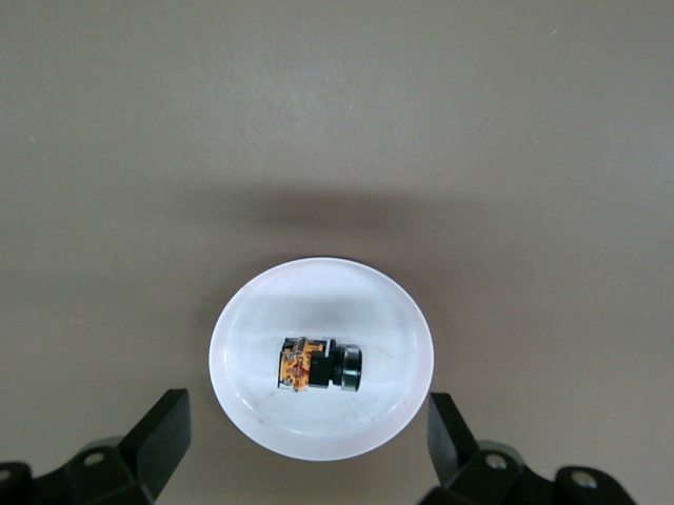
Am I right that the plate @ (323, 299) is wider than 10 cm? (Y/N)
Y
